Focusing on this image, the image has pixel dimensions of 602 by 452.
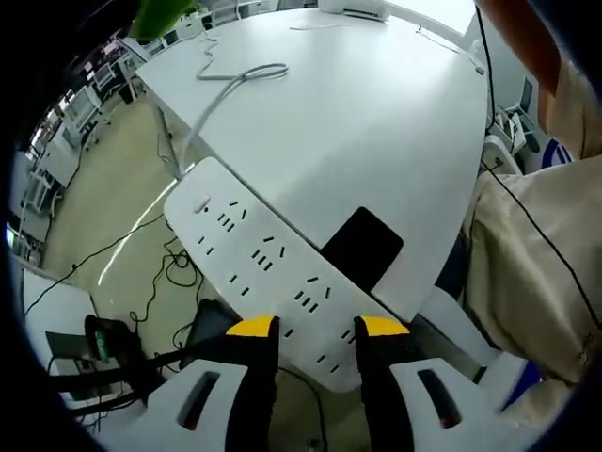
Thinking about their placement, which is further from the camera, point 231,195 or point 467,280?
point 467,280

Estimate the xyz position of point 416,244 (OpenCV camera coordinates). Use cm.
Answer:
(8.9, 1.6, 15.6)

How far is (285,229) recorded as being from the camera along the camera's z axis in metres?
0.14

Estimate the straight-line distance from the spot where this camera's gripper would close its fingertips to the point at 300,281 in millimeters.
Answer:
16

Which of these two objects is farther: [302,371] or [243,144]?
[243,144]

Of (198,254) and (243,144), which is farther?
(243,144)

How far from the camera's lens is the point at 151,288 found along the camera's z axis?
77.9 cm

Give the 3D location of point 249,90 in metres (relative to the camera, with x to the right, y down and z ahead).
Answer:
(-0.092, -0.191, 0.222)

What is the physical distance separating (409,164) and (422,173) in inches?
0.69

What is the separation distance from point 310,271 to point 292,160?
10.5 centimetres

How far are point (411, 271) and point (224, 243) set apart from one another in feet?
0.49

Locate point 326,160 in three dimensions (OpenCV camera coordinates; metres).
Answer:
(0.012, -0.062, 0.179)

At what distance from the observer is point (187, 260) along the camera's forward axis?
0.85 m

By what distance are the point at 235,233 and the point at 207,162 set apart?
79mm

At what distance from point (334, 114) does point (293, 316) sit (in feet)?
0.70

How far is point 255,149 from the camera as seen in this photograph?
0.18 meters

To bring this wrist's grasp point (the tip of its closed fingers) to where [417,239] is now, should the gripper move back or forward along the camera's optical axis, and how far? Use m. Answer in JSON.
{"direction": "forward", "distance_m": 0.033}

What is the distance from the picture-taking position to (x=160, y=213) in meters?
0.93

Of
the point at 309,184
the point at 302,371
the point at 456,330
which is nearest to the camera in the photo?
the point at 302,371

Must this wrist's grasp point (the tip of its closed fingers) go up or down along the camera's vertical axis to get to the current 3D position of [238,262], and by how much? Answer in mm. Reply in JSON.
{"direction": "up", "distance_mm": 24}

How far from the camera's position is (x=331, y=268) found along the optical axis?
0.13m

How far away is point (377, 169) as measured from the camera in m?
0.18

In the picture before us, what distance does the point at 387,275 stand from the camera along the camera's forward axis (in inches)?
5.75

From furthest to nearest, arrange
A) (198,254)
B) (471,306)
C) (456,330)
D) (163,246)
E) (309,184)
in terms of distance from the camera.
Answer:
(163,246) > (471,306) > (456,330) > (309,184) > (198,254)

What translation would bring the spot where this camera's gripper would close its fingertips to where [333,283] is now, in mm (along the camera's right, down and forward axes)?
(15, -11, 5)

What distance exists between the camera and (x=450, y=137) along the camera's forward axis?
8.46 inches

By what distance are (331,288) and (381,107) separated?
0.23 metres
